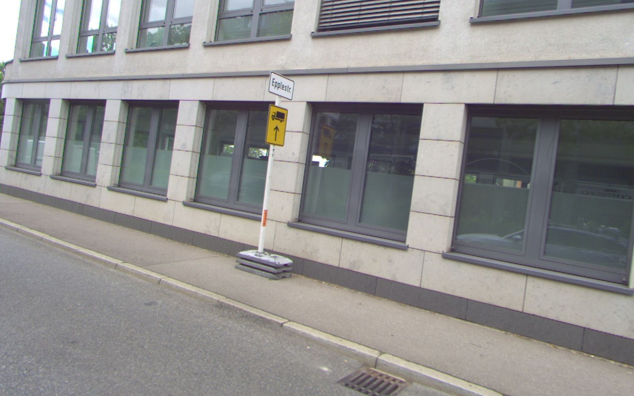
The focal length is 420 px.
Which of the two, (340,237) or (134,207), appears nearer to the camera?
(340,237)

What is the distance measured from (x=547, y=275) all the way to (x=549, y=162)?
4.47ft

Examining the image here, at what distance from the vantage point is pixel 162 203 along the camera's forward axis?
29.9 ft

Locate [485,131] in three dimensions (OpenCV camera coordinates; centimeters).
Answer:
(341, -129, 827)

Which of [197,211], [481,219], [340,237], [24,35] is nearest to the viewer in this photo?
[481,219]

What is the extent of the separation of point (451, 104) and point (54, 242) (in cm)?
687

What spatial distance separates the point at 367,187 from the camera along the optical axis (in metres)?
6.64

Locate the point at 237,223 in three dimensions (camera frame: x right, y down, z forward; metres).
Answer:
(-1.43, 0.45, 7.83)

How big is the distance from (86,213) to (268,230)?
5.81 metres

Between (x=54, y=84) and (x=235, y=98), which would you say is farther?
(x=54, y=84)

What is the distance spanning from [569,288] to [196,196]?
6.90 metres

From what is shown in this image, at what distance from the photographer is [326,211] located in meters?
7.06

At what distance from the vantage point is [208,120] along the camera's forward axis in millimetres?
8838

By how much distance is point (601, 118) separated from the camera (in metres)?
4.83

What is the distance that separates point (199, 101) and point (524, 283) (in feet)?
22.1

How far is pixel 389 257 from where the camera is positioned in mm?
6069

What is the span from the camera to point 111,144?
10.3 meters

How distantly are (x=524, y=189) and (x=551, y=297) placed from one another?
134 cm

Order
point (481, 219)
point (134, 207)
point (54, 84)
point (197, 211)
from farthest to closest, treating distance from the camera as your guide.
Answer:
point (54, 84) > point (134, 207) > point (197, 211) > point (481, 219)

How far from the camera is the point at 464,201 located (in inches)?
227

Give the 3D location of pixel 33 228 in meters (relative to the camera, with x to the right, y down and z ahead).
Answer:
(-5.29, 0.55, 8.40)

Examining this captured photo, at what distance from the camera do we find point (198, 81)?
342 inches

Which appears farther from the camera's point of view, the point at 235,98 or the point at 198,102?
the point at 198,102
